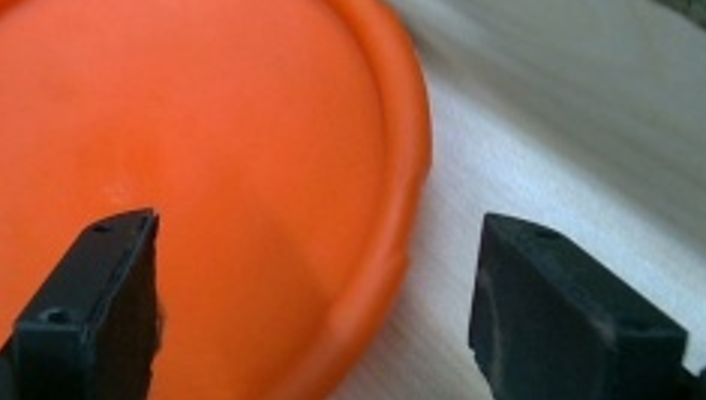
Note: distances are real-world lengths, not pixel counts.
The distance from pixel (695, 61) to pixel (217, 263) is four inches.
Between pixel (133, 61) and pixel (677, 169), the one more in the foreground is pixel (677, 169).
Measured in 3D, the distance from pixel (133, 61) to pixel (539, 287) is five inches.
